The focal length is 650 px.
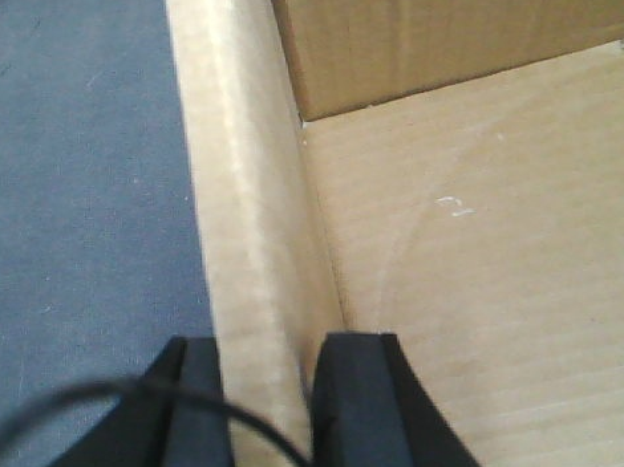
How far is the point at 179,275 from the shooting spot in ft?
1.467

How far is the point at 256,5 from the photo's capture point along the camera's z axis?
15.7cm

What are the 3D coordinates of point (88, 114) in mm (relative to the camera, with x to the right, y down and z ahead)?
(-185, -98, 531)

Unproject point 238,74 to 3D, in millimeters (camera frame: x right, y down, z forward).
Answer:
(-13, -28, 115)

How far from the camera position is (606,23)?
308 mm

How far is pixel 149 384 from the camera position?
92 mm

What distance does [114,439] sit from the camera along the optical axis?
0.264 feet

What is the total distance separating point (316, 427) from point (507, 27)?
0.252 meters

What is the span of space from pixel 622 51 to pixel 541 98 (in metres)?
0.047

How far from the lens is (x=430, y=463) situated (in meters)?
0.080

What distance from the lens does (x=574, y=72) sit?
323mm

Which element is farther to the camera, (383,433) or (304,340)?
(304,340)

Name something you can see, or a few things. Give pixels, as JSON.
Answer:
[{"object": "thin black cable", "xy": [57, 398]}]

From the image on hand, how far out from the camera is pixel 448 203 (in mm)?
302

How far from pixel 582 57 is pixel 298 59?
14.5 cm

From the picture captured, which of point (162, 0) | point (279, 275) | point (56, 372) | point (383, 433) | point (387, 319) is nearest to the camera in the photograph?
point (383, 433)

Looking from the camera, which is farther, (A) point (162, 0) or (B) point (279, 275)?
(A) point (162, 0)

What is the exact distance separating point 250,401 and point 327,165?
0.230 m
